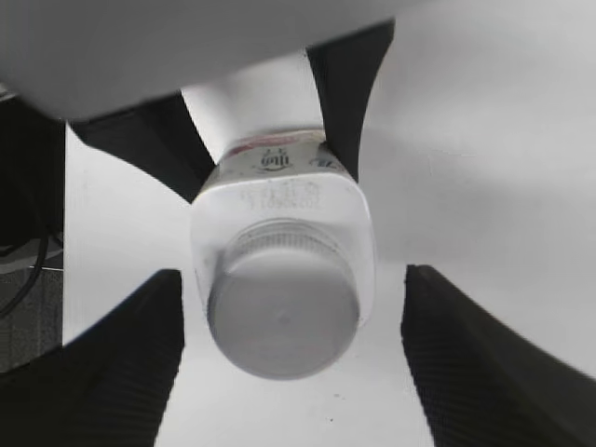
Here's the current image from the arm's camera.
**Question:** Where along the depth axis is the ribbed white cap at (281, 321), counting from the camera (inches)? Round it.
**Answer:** Somewhere near 4 inches.

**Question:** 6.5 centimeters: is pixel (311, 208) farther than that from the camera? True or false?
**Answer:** True

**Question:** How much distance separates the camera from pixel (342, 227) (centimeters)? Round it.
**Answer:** The depth is 13 centimeters.

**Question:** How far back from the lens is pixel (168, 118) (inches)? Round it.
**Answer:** It's 6 inches away.

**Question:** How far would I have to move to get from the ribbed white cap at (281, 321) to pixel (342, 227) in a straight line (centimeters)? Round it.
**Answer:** Somewhere around 3 centimeters.

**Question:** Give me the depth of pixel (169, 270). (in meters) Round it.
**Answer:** Its depth is about 0.12 meters.

